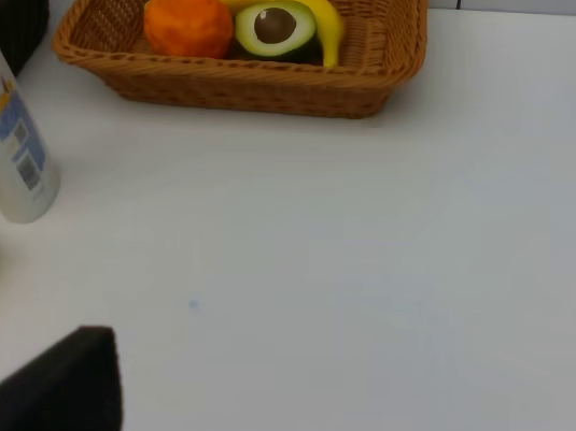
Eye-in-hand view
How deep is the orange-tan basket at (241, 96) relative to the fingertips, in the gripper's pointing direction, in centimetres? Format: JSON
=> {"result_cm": 42.9}
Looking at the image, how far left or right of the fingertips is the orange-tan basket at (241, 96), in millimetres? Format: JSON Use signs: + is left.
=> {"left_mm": 86}
